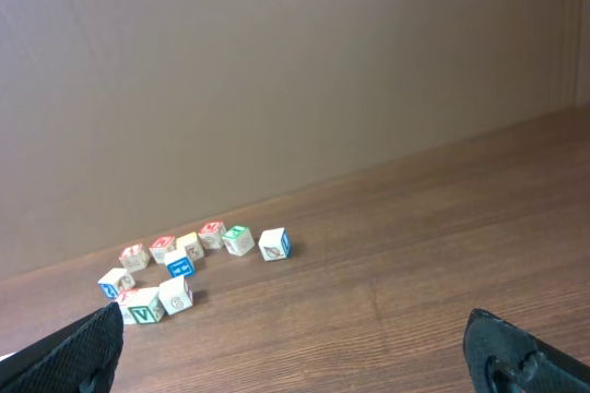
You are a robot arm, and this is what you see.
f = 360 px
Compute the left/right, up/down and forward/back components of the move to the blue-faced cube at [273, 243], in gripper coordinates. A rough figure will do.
left by 27 mm; down by 170 mm; forward by 310 mm

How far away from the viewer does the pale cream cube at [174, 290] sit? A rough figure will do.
about 414 mm

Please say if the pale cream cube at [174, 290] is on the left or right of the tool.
left

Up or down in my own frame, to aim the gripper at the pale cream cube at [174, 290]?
down

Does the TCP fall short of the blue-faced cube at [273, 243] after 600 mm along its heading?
no

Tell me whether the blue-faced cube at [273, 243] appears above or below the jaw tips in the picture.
above

